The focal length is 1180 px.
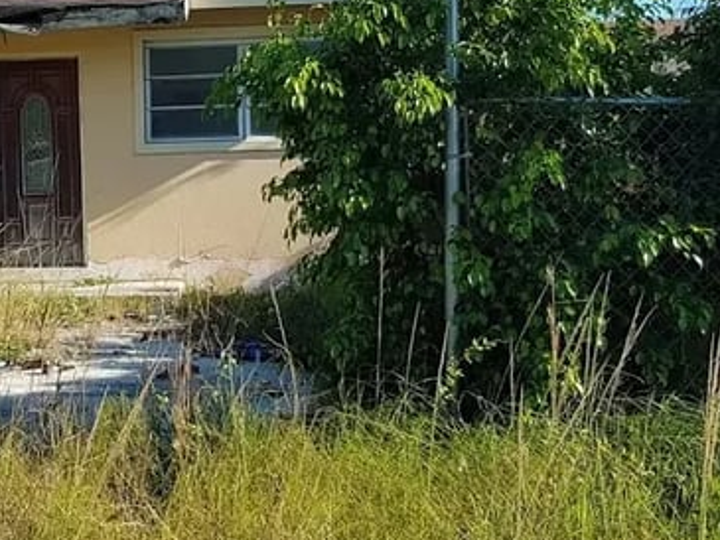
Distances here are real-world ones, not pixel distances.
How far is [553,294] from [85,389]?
2407mm

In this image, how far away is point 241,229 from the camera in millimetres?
11039

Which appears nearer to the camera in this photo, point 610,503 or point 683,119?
point 610,503

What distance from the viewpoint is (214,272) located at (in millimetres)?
9866

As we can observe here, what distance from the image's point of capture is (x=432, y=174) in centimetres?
483

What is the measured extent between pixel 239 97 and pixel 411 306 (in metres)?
1.09

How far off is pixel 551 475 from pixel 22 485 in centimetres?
148

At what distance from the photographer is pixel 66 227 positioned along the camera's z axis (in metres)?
11.0

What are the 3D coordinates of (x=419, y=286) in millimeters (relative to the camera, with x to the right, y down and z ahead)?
(221, 61, 4861)

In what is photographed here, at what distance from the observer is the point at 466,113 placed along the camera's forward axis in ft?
15.6

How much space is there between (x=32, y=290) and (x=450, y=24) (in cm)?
393

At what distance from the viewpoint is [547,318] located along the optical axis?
15.5ft

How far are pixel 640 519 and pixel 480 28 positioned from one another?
6.90 ft

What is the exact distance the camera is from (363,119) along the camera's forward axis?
15.7 feet

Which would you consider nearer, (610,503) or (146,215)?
(610,503)

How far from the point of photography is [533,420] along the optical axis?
3.98m

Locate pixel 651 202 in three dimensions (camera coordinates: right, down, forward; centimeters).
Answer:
(107, -27, 479)

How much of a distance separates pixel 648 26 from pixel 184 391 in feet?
8.55

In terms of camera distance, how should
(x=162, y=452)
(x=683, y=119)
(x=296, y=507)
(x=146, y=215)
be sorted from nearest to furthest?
(x=296, y=507) < (x=162, y=452) < (x=683, y=119) < (x=146, y=215)

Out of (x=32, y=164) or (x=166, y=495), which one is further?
(x=32, y=164)

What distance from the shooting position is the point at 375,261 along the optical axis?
4899 millimetres

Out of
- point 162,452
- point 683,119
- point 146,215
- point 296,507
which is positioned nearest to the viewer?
point 296,507

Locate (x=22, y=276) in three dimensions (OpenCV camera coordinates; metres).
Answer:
(-2.68, 0.08, 9.20)
